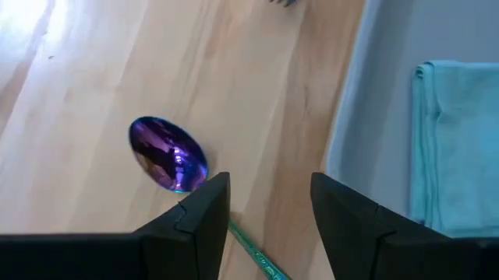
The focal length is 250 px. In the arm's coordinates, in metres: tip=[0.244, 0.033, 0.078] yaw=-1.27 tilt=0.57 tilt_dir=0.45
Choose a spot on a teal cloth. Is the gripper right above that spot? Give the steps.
Teal cloth: at (454, 180)
Spot straight below the gripper: (276, 190)
Offset right in the picture ≈ 0.120 m
Offset up in the picture ≈ 0.006 m
Picture right, in the arm's axes = (cos(yaw), sin(yaw)) = (cos(-1.27), sin(-1.27)) = (0.296, -0.955)
Picture up, in the arm's axes = (-sin(yaw), cos(yaw)) = (0.955, 0.296)
Move = offset right × picture right + offset up × picture up = 0.120 × (0.296, -0.955) + 0.006 × (0.955, 0.296) = (0.041, -0.113) m
New position = tip + move = (0.244, 0.033) + (0.041, -0.113) = (0.285, -0.080) m
Distance to move = √(0.041² + (-0.113)²) = 0.120 m
Lined up (within 0.02 m)? 0.120 ≥ 0.02, so no
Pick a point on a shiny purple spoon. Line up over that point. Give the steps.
Shiny purple spoon: at (170, 156)
Spot straight below the gripper: (276, 190)
Offset right in the picture ≈ -0.074 m
Offset up in the picture ≈ 0.023 m
Picture right, in the arm's axes = (cos(yaw), sin(yaw)) = (cos(-1.27), sin(-1.27)) = (0.296, -0.955)
Picture up, in the arm's axes = (-sin(yaw), cos(yaw)) = (0.955, 0.296)
Move = offset right × picture right + offset up × picture up = -0.074 × (0.296, -0.955) + 0.023 × (0.955, 0.296) = (0.000, 0.077) m
New position = tip + move = (0.244, 0.033) + (0.000, 0.077) = (0.244, 0.110) m
Distance to move = √(0.000² + 0.077²) = 0.077 m
Lined up before the move (within 0.02 m)? 0.077 ≥ 0.02, so no
